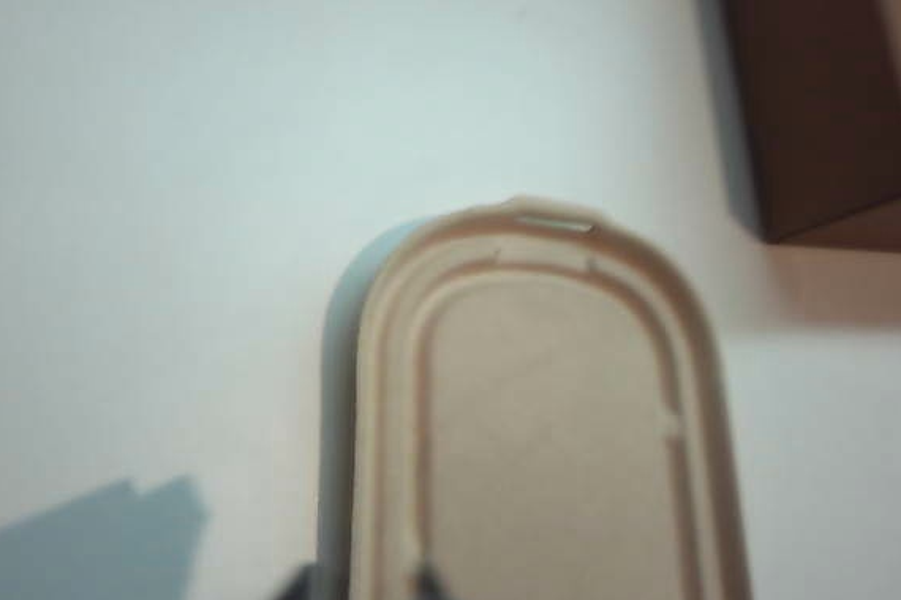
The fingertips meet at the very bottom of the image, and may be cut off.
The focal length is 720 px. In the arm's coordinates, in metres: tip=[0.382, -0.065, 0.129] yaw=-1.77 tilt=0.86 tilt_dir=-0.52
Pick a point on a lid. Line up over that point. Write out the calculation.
Lid: pixel (542, 458)
Where the gripper would land: (263, 554)
Error right in the image: about 0.082 m
Error up in the image: about 0.028 m
Image right, in the arm's axes = (cos(yaw), sin(yaw)) = (cos(-1.77), sin(-1.77)) = (-0.198, -0.980)
Image up, in the arm's axes = (-sin(yaw), cos(yaw)) = (0.980, -0.198)
Move = error right * image right + error up * image up = 0.082 * (-0.198, -0.980) + 0.028 * (0.980, -0.198) = (0.011, -0.086) m
Goal = tip + move = (0.382, -0.065) + (0.011, -0.086) = (0.393, -0.151) m
Length of the move = sqrt(0.011^2 + (-0.086)^2) = 0.087 m
Already lined up (within 0.02 m)? 0.087 >= 0.02, so no
